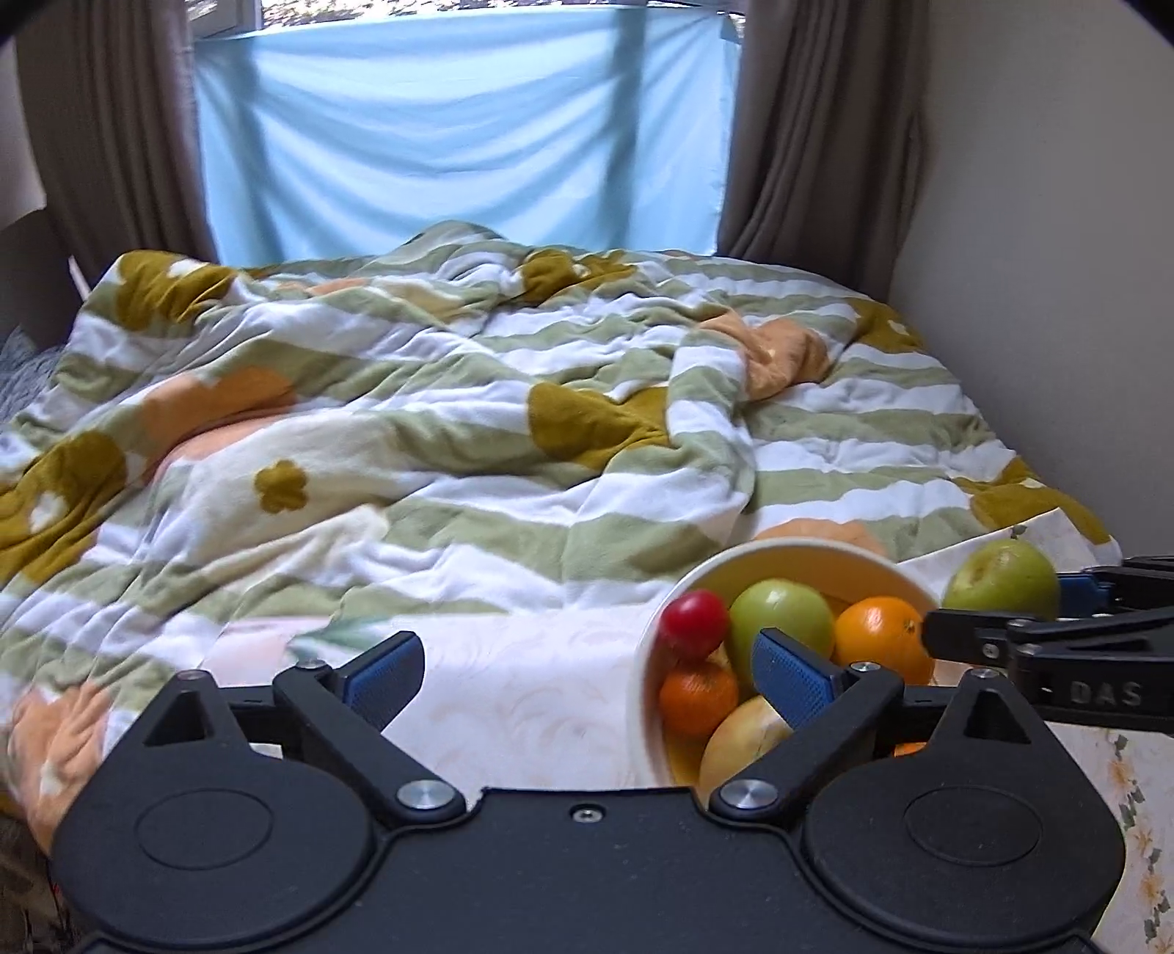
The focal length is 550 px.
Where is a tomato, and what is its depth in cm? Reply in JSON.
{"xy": [695, 624], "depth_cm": 22.7}
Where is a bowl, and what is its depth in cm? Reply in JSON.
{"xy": [850, 574], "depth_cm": 27.3}
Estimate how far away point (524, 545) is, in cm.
52.8
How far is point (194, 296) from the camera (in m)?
0.631
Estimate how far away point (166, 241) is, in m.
0.856
